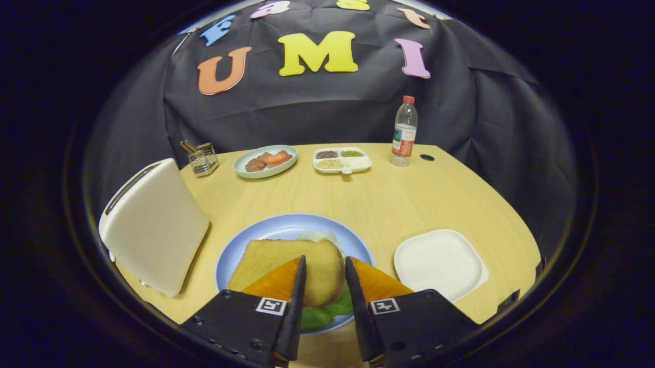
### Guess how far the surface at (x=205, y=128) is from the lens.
around 603 millimetres

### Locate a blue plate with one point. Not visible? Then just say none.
(x=233, y=256)

